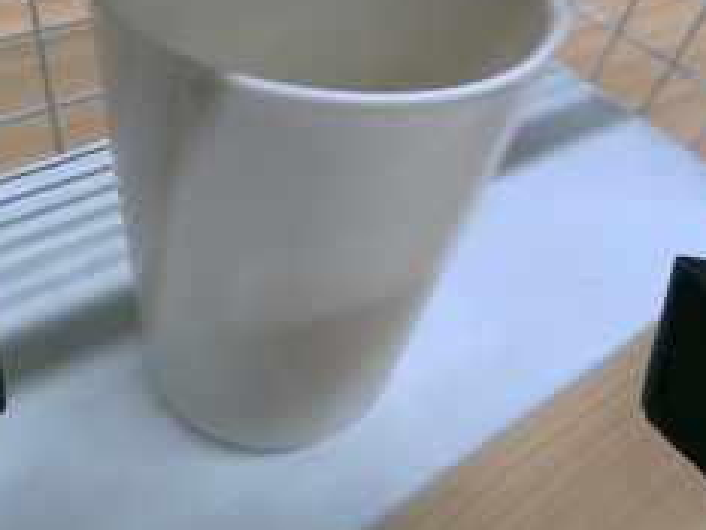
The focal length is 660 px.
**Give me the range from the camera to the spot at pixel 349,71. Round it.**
Around 15 centimetres.

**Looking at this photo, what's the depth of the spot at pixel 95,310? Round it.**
Around 18 centimetres.

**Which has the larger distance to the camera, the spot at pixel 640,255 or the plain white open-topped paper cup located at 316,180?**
The spot at pixel 640,255.

